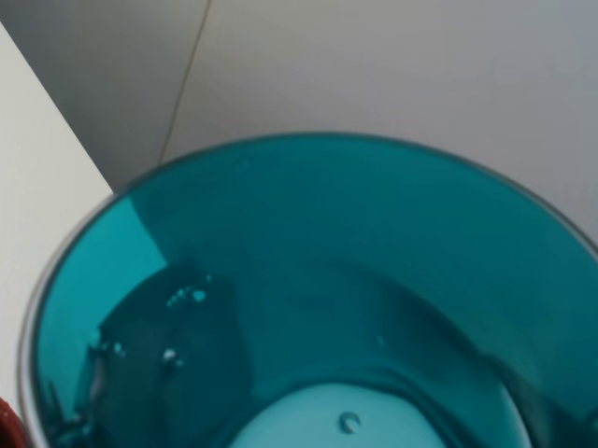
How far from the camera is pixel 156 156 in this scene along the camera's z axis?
51.1cm

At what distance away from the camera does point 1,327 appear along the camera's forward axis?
246 millimetres

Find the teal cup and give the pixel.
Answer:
(308, 309)

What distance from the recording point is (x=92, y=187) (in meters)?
0.326

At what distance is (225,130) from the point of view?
461 millimetres

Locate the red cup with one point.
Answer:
[5, 425]
